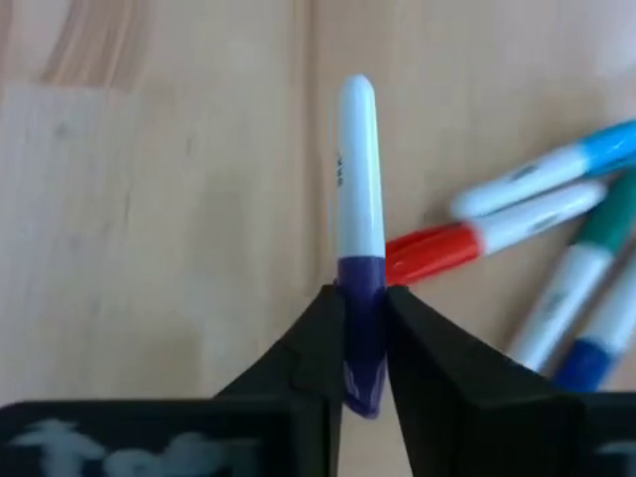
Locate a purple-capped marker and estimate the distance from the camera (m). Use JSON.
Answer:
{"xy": [359, 199], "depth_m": 0.111}

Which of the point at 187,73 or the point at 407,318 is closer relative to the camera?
the point at 407,318

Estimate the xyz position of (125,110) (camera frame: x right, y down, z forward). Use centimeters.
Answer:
(-6.3, -4.2, 14.2)

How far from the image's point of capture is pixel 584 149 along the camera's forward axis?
14.5cm

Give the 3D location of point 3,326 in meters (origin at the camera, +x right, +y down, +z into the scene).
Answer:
(-0.092, 0.026, 0.128)

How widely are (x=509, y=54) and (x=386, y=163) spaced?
66 mm

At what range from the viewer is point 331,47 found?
153 mm

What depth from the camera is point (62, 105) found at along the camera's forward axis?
0.459 feet

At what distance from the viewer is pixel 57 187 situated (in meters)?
0.136

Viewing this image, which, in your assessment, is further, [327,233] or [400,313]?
[327,233]

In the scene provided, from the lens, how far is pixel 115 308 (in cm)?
13.2

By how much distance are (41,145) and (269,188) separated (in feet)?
0.238

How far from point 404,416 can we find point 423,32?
133mm

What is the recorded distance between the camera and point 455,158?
5.93 inches

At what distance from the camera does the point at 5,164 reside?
5.33 inches

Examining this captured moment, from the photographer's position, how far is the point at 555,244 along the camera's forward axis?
14.9cm

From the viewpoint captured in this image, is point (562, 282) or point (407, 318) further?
point (562, 282)

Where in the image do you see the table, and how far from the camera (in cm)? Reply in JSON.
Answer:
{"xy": [109, 199], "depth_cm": 13.7}

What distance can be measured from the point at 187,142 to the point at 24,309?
0.070 metres
